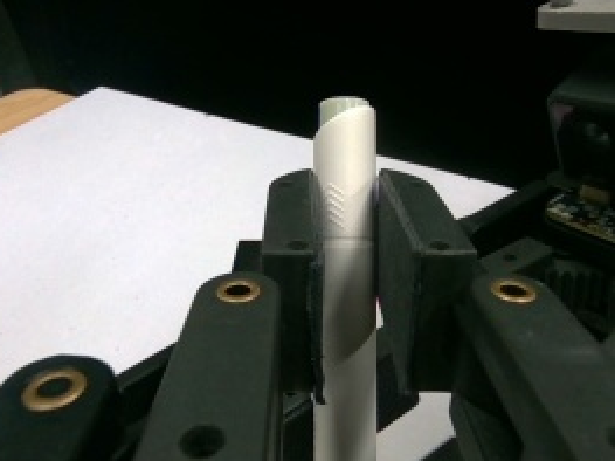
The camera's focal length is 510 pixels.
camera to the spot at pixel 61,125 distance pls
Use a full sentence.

In camera coordinates, the spot at pixel 61,125 has a depth of 0.450 m.

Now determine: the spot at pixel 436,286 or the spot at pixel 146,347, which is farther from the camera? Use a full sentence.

Between the spot at pixel 436,286 and the spot at pixel 146,347, the more distant from the lens is the spot at pixel 146,347.

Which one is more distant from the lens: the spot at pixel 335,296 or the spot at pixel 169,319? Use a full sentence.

Checking the spot at pixel 335,296 against the spot at pixel 169,319, the farther from the camera turns out to be the spot at pixel 169,319.

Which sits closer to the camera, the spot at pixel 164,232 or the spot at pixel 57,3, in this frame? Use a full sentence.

Looking at the spot at pixel 164,232 and the spot at pixel 57,3, what sits nearer the lens is the spot at pixel 164,232.

